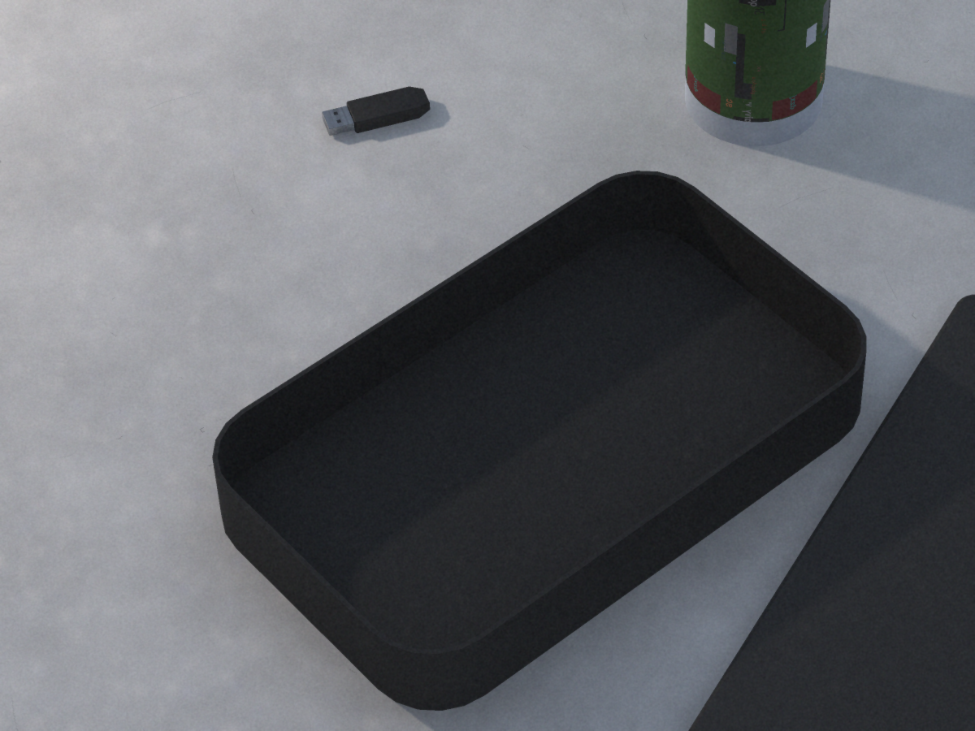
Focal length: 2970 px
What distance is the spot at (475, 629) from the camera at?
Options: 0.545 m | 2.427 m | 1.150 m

1.150 m

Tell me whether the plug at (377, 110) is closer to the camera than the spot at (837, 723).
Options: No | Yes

No

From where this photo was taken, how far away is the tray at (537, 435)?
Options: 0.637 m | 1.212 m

1.212 m

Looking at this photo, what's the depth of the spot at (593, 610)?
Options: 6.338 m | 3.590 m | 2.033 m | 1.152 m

1.152 m

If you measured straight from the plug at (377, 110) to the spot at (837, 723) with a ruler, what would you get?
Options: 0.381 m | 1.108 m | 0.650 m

0.381 m

